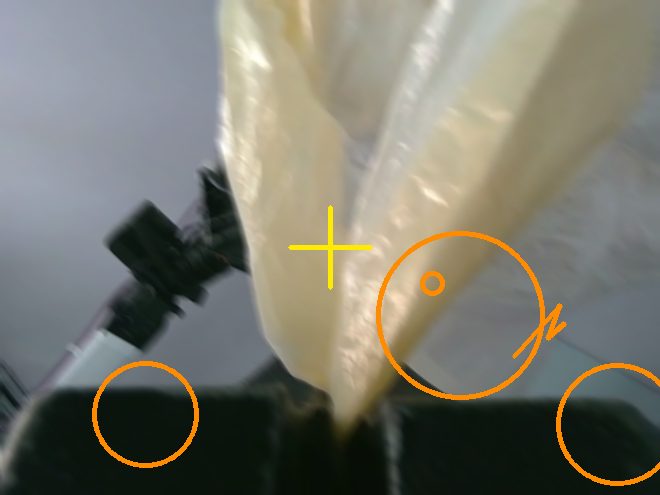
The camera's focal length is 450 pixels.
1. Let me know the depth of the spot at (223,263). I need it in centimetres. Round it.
52 cm
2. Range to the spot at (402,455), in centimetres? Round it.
3 cm
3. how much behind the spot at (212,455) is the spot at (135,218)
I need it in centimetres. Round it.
47 cm
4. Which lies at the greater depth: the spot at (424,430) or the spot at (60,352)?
the spot at (60,352)
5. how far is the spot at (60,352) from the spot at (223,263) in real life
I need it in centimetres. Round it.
55 cm
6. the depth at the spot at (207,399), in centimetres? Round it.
3 cm
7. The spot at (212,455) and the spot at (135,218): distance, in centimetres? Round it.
51 cm
